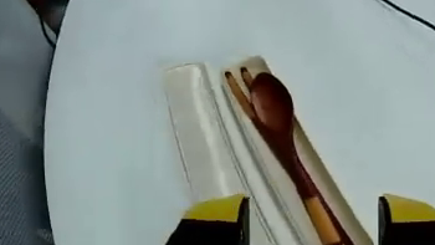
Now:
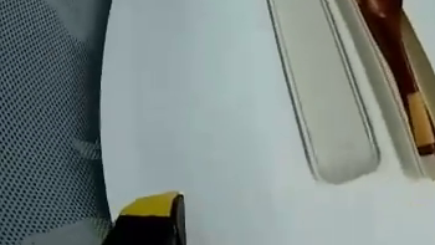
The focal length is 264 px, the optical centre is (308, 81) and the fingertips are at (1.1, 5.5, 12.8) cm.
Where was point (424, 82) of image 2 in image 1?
[323, 185]
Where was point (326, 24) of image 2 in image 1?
[222, 143]
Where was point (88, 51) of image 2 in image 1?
[34, 147]
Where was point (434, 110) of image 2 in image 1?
[337, 208]
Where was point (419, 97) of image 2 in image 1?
[318, 201]
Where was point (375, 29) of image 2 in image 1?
[270, 142]
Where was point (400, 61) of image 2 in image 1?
[295, 171]
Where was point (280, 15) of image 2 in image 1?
[180, 139]
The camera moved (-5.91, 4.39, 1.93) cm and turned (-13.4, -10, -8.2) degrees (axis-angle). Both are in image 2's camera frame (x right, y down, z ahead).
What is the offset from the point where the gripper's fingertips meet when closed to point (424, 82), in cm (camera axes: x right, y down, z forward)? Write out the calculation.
In image 1: (323, 185)
Lens distortion: too large to triangulate
Estimated depth: about 21.6 cm
Right of the camera: about 10.2 cm
Down from the camera: about 0.1 cm
Offset = (right, down, depth) - fingertips = (10.2, 0.1, 21.6) - (1.1, 5.5, 12.8) = (9.1, -5.4, 8.8) cm
Between the fingers? no
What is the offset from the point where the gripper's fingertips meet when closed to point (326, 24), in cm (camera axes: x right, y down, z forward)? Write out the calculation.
In image 1: (222, 143)
Lens distortion: too large to triangulate
Estimated depth: about 24.0 cm
Right of the camera = (x - centre x) * depth / focal length = (326 - 308) * 24.0 / 264 = 1.6 cm
Down from the camera = (y - centre y) * depth / focal length = (24 - 81) * 24.0 / 264 = -5.2 cm
Offset = (right, down, depth) - fingertips = (1.6, -5.2, 24.0) - (1.1, 5.5, 12.8) = (0.5, -10.7, 11.2) cm
Between the fingers? no
